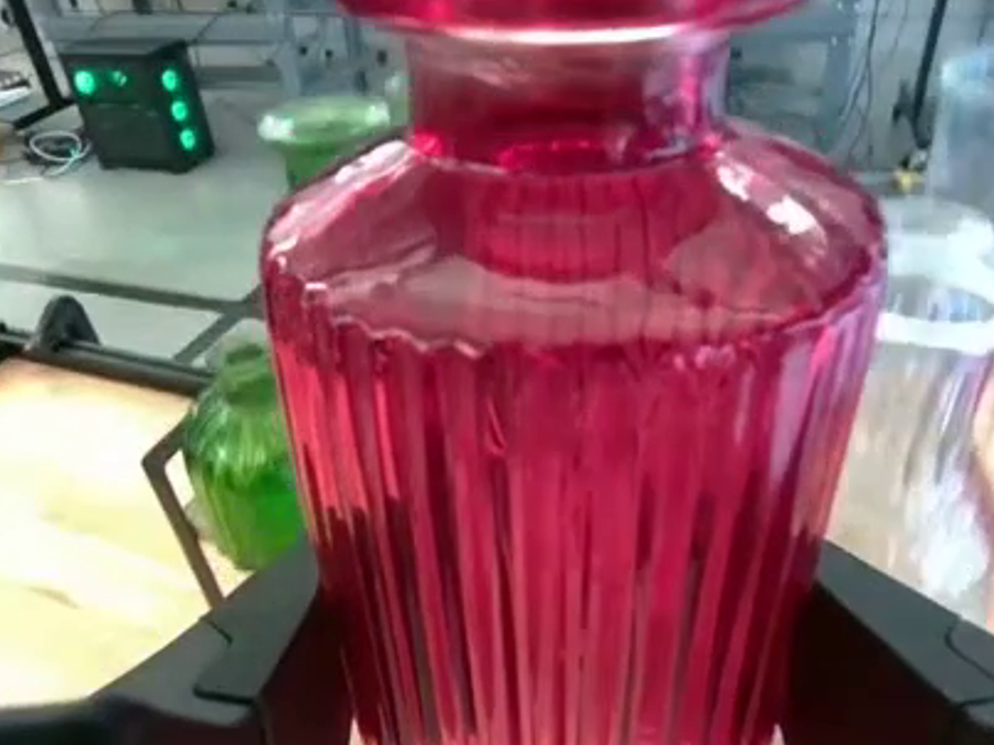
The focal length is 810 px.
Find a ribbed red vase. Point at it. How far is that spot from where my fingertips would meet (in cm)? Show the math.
Where the fingertips would meet: at (568, 554), depth ~ 10.9 cm
Ribbed red vase: at (568, 447), depth ~ 6.2 cm
Forward = object depth - fingertip depth = 6.2 - 10.9 = -4.7 cm
Right of the fingertips ~ -0.5 cm
Down from the fingertips ~ -1.6 cm
Straight-line distance = sqrt(forward**2 + right**2 + down**2) = sqrt((-4.7)**2 + (-0.5)**2 + (-1.6)**2) = 5.0 cm
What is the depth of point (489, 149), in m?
0.07
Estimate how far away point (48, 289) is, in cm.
260.0
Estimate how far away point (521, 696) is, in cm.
7.6
